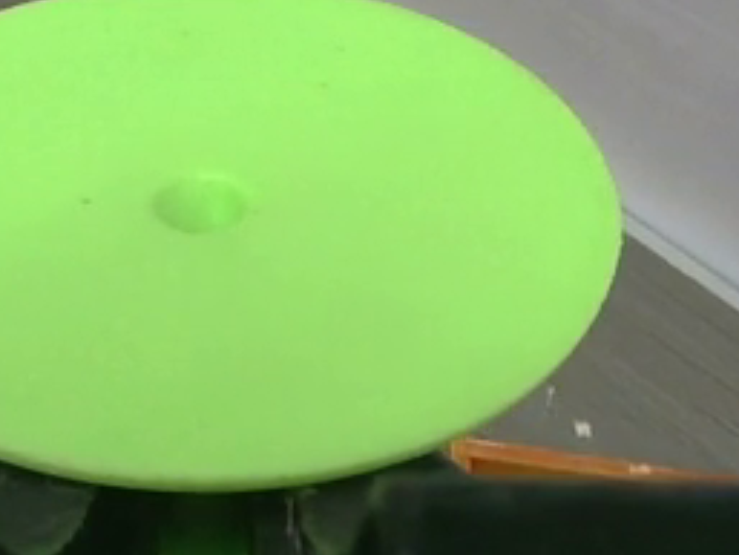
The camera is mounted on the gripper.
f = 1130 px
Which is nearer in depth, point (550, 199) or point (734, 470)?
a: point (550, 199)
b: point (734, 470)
a
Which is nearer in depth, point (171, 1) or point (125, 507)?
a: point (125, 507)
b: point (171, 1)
a
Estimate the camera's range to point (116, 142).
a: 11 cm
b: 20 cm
a
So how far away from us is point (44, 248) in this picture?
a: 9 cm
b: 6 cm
a
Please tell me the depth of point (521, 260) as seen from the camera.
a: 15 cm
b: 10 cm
b
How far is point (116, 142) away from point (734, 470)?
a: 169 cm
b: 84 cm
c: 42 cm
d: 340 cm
c
